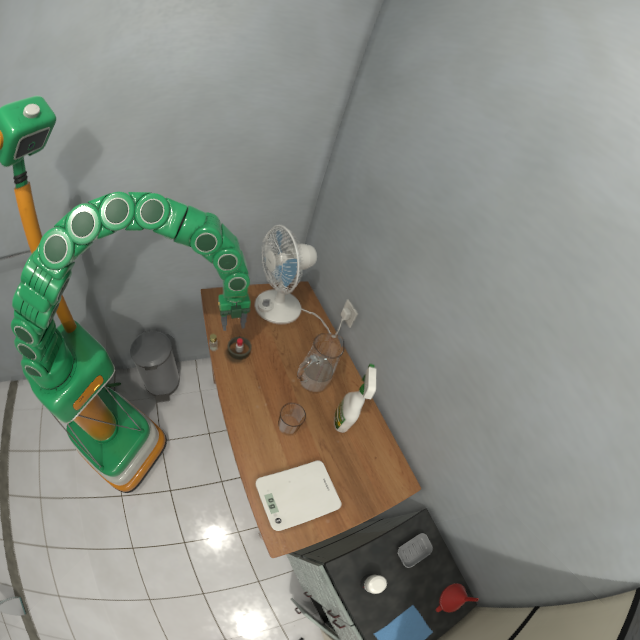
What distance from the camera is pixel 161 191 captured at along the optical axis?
89.6cm

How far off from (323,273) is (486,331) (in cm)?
83.1

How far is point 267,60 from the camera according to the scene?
0.664 m

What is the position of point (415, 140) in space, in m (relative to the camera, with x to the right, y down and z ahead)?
(0.284, -0.535, 0.658)

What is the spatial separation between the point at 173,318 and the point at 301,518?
124.5cm

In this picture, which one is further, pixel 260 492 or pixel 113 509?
pixel 113 509

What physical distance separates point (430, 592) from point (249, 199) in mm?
1673

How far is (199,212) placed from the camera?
565 millimetres

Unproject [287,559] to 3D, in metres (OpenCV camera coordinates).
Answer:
(-0.169, 1.249, 1.032)

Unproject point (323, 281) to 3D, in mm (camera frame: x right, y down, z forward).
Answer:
(16, -181, 1275)

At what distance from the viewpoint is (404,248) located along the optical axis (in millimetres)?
788

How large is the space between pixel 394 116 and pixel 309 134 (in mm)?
408

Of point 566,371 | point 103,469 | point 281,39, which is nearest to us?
point 566,371

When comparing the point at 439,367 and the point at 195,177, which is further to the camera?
the point at 195,177

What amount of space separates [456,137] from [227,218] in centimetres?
97.1

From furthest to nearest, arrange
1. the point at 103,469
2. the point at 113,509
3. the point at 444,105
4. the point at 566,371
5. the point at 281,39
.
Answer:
the point at 113,509 → the point at 103,469 → the point at 281,39 → the point at 444,105 → the point at 566,371

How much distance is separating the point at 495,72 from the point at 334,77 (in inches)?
26.71

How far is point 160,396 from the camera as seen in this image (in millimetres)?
1439

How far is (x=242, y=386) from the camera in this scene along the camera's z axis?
90.2 centimetres

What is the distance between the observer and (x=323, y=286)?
4.200 ft

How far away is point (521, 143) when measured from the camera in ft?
1.281

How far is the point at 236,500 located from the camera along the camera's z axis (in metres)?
1.203
